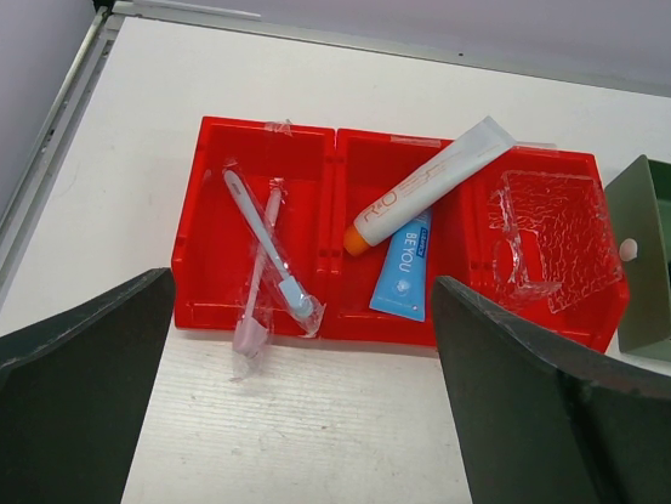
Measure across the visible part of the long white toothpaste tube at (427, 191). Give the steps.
Physical span ≈ 3.2 cm
Opposite edges: (414, 172), (435, 202)
Apparent span = sqrt((435 - 414)^2 + (202 - 172)^2) = 37 px
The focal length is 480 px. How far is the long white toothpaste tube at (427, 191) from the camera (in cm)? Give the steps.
Distance = focal length * physical span / apparent span = 480 * 3.2 / 37 = 41.5 cm
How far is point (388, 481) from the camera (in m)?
0.38
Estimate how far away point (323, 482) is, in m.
0.37
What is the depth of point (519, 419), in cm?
8.3
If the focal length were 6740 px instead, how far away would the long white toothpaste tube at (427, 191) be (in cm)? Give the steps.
Distance = focal length * physical span / apparent span = 6740 * 3.2 / 37 = 582.9 cm
